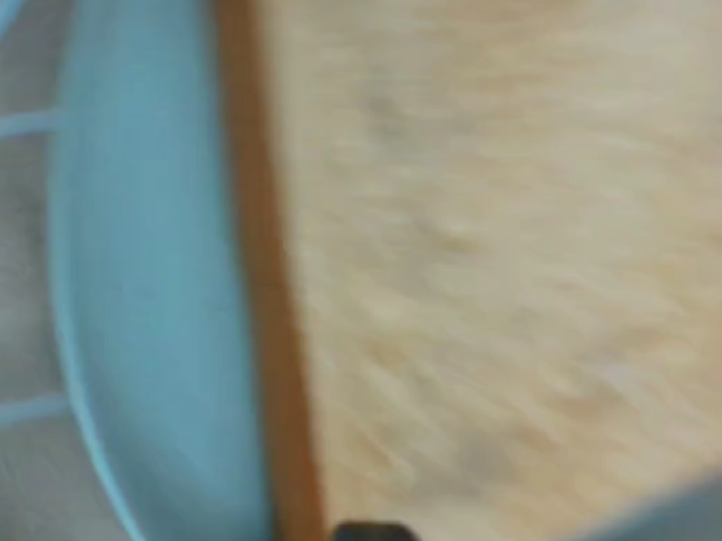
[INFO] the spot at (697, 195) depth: 20.6 cm
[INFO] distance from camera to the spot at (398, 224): 17.4 cm
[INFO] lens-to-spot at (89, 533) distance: 18.0 cm
